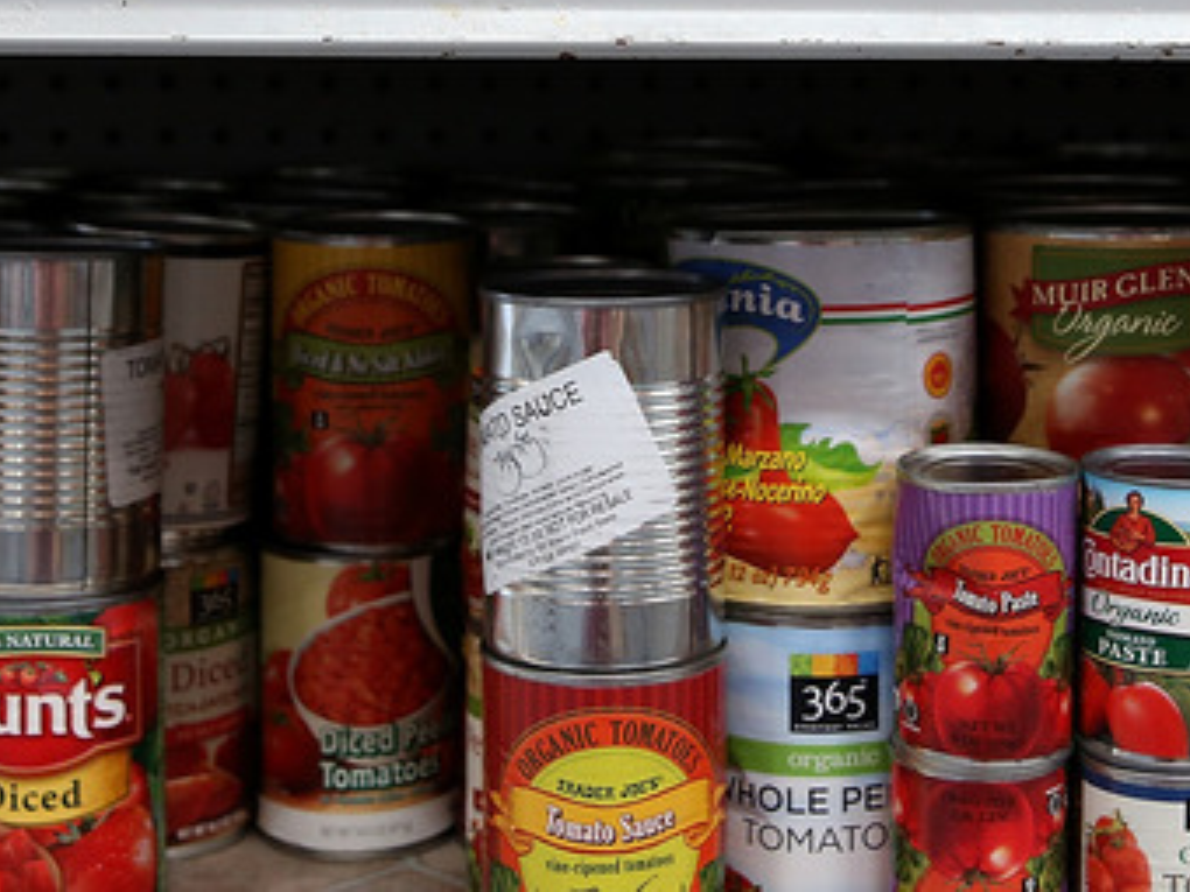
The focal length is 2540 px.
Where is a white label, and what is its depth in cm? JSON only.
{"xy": [565, 470], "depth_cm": 81.5}
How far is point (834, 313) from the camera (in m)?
0.881
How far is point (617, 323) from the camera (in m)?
0.815
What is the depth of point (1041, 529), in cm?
83.5
